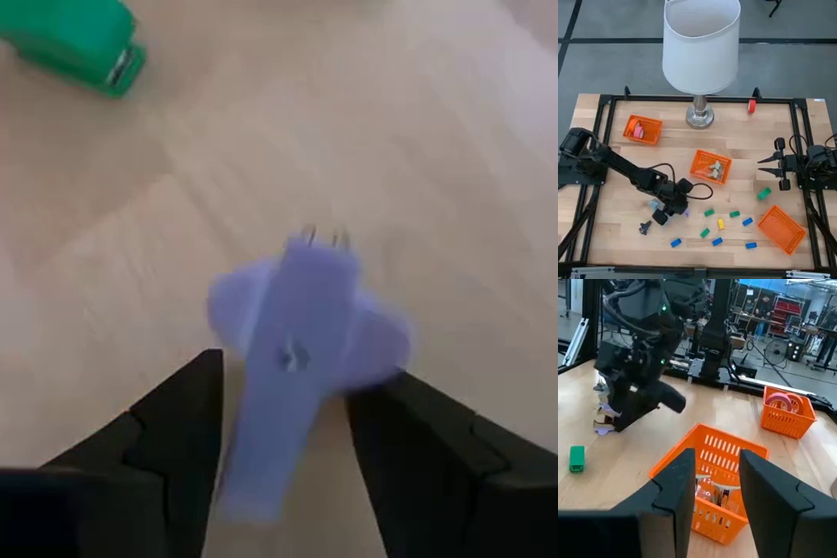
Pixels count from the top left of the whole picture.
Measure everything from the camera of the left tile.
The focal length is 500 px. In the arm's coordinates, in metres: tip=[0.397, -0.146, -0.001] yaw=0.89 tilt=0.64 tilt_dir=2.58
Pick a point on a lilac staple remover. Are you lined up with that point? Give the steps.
Lilac staple remover: pixel (295, 332)
Going straight down, the gripper lands at: (283, 371)
Error right in the image ≈ 0.003 m
Error up in the image ≈ 0.005 m
Image right, in the arm's axes = (cos(yaw), sin(yaw)) = (cos(0.89), sin(0.89)) = (0.629, 0.777)
Image up, in the arm's axes = (-sin(yaw), cos(yaw)) = (-0.777, 0.629)
Move = error right × image right + error up × image up = 0.003 × (0.629, 0.777) + 0.005 × (-0.777, 0.629) = (-0.002, 0.005) m
Target = tip + move = (0.397, -0.146) + (-0.002, 0.005) = (0.395, -0.141) m
Length of the move = √((-0.002)² + 0.005²) = 0.005 m
Lined up (within 0.02 m)? 0.005 < 0.02, so yes
